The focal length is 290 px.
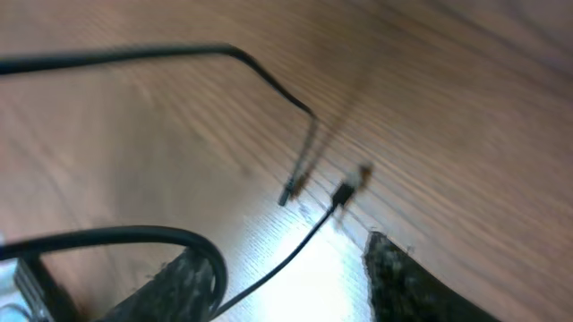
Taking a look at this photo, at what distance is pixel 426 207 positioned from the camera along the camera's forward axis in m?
0.239

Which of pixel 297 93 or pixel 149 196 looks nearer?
pixel 297 93

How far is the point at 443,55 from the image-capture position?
0.233 m

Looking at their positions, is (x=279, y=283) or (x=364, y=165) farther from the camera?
(x=279, y=283)

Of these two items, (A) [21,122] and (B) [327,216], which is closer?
(B) [327,216]

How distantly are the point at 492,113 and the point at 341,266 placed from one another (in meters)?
0.179

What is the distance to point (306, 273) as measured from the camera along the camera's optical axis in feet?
0.948

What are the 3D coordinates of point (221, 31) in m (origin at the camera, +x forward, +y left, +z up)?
(0.337, 0.072, 0.149)

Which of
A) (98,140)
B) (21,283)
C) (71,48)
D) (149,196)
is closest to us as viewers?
(149,196)

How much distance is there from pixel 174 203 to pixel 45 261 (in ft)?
1.181

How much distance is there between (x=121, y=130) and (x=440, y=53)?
1.359 feet

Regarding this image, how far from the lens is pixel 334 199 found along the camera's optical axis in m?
0.276

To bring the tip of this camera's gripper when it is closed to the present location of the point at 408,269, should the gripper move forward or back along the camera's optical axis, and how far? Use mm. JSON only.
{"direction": "back", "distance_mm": 25}

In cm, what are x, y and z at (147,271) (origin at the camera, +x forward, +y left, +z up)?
(40.1, 18.9, -15.6)

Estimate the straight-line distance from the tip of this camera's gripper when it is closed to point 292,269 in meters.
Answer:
0.216

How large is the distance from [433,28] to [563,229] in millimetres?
176

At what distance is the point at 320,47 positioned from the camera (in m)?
0.281

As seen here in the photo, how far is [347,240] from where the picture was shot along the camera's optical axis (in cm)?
27.0

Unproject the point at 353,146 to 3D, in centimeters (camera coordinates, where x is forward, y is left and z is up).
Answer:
(26.7, -6.4, 1.2)

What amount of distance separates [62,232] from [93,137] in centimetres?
18.9

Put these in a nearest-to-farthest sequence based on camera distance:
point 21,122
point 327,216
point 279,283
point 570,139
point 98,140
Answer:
point 570,139 → point 327,216 → point 279,283 → point 98,140 → point 21,122

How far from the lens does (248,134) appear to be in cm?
32.0

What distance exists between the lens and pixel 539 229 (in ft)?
0.676

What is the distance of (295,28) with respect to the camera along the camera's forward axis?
11.58 inches

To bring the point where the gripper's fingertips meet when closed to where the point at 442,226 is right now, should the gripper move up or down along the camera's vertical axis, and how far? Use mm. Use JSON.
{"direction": "down", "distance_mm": 20}

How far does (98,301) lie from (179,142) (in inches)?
12.02

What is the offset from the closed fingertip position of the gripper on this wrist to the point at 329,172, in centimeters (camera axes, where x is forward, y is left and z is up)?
(18.3, -4.4, 2.3)
